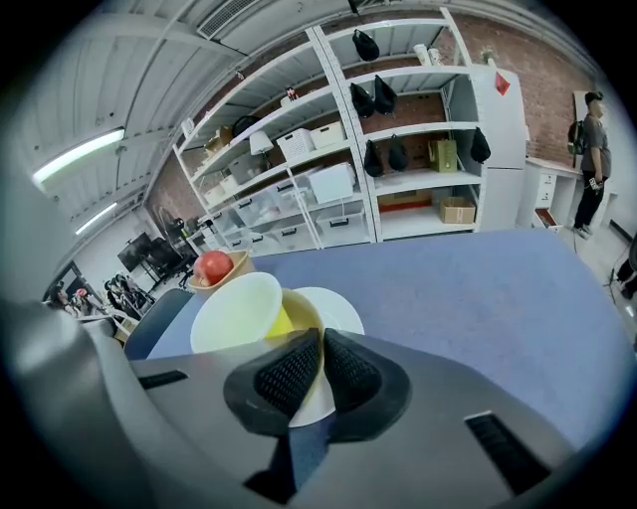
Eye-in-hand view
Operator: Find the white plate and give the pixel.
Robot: [338, 310]
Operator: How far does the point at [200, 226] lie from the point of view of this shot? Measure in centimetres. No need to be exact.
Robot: 238 centimeters
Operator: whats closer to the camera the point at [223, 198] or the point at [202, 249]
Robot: The point at [223, 198]
